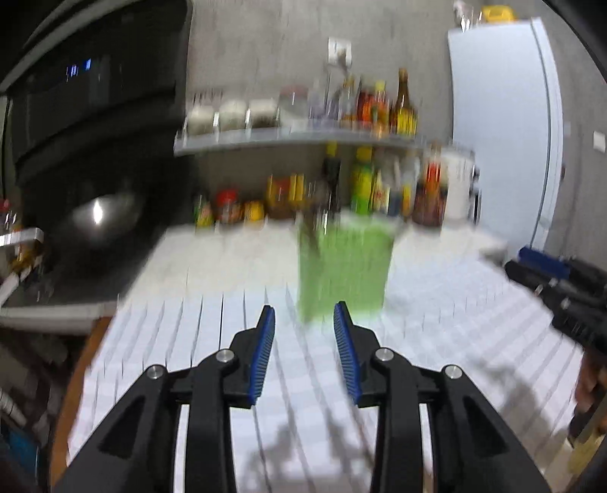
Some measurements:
Of the pair the point at 488,370 and the point at 471,294, the one farther out is the point at 471,294.
From where the picture was taken, the point at 257,443 is about 0.184 metres away.
The z-distance from the camera to the point at 475,374 is 0.231 metres.
Of the point at 327,123 and the point at 303,296, the one in front from the camera's view is the point at 303,296.
